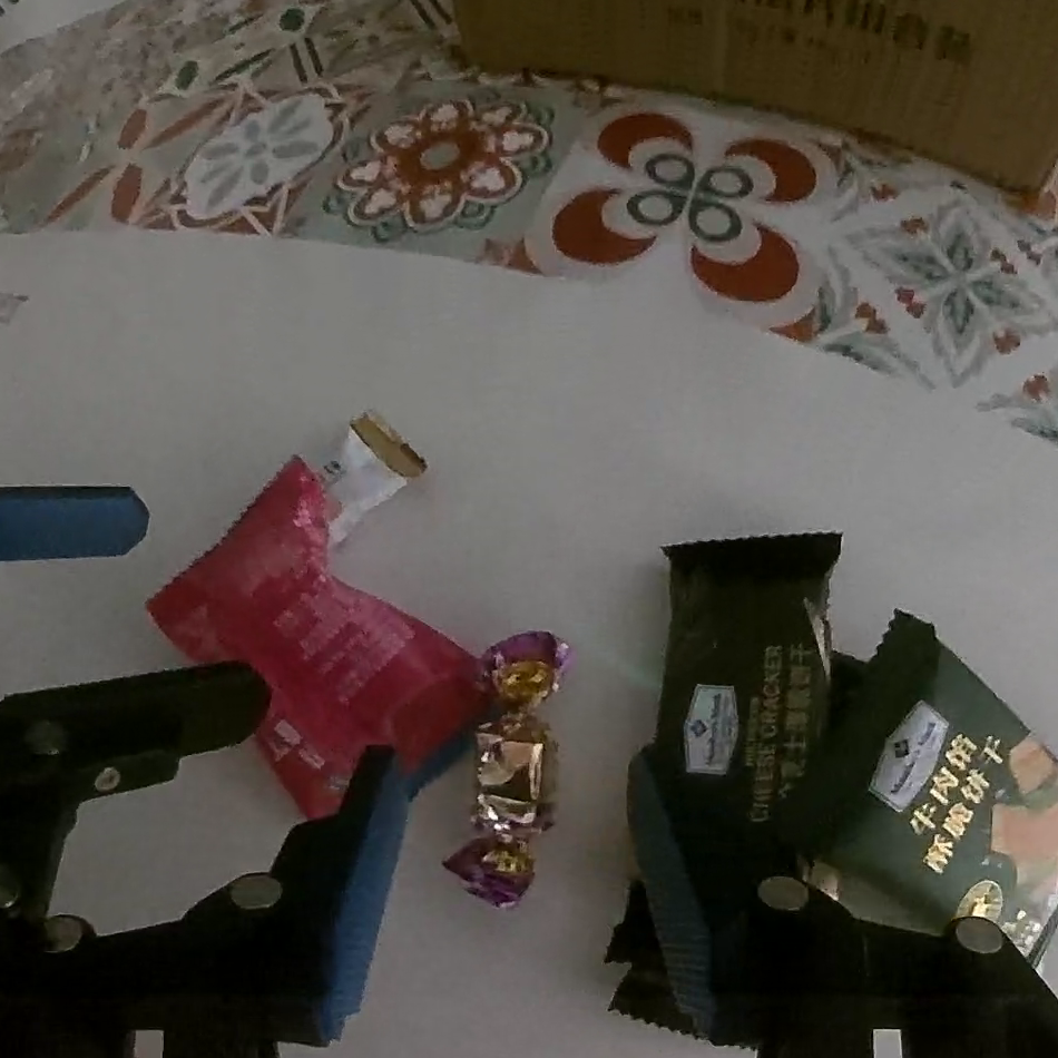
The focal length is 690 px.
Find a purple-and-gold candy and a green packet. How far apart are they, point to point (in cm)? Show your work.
Purple-and-gold candy: at (518, 753), depth ≈ 13.6 cm
Green packet: at (933, 809), depth ≈ 11.1 cm
Gap in the image plane ≈ 8.1 cm
Depth gap = 13.6 - 11.1 = 2.5 cm
Straight-line distance = sqrt(gap in the image plane^2 + depth gap^2) = sqrt(8.1^2 + 2.5^2) = 8.5 cm
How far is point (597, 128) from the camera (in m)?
0.208
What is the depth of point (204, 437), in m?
0.194
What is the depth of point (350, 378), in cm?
19.0
